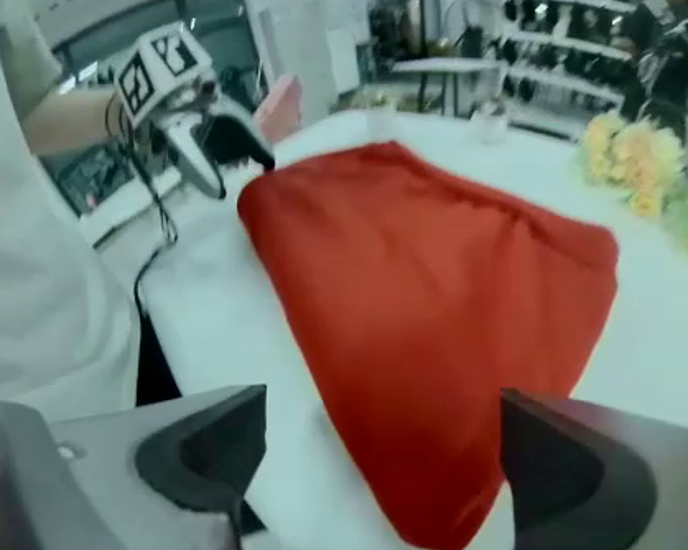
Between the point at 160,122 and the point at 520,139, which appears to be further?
the point at 520,139

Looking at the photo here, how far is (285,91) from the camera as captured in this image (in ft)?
4.646

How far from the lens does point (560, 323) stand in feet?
0.457

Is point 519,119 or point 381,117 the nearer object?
point 381,117

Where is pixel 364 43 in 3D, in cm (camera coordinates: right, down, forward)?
(27.9, -452.5, 379.6)

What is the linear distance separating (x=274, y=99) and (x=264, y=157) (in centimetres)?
170.7

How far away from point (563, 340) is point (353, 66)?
5.189 m

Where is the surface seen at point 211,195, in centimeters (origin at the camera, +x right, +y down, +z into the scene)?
(-13.5, -8.0, 23.4)

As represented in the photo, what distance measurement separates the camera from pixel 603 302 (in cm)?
14.0

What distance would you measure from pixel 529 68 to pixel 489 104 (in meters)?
2.681

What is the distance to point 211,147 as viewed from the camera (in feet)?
0.939

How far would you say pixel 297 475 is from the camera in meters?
0.136

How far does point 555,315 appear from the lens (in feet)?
0.469

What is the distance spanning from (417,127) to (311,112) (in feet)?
13.444

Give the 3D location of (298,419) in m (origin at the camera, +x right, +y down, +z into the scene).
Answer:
(-0.032, 0.096, 0.154)

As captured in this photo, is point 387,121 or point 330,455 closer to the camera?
point 330,455

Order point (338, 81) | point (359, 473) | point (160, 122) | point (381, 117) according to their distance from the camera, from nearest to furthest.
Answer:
point (359, 473) < point (160, 122) < point (381, 117) < point (338, 81)

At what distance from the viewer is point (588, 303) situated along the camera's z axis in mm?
143

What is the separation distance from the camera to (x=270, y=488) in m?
0.133

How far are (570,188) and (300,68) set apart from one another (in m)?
4.407

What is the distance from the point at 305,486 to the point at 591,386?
0.657 feet

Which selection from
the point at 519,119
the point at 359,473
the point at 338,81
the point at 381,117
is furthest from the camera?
the point at 338,81

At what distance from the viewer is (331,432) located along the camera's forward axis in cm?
14.6
